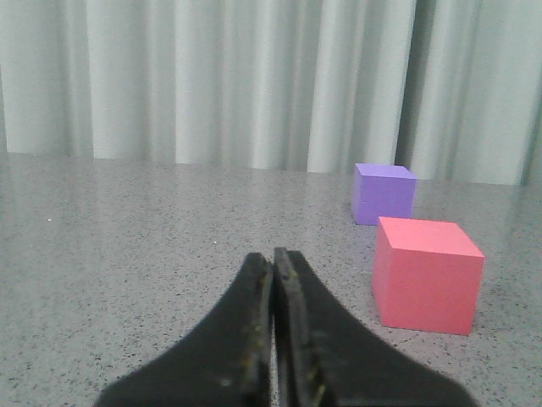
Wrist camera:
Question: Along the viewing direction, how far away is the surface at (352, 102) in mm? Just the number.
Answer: 712

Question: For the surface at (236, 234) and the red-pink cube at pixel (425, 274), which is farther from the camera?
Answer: surface at (236, 234)

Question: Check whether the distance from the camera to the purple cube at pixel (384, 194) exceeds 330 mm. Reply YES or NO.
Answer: YES.

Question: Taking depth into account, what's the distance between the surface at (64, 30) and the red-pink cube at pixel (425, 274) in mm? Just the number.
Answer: 689

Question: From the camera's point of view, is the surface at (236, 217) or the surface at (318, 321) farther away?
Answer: surface at (236, 217)

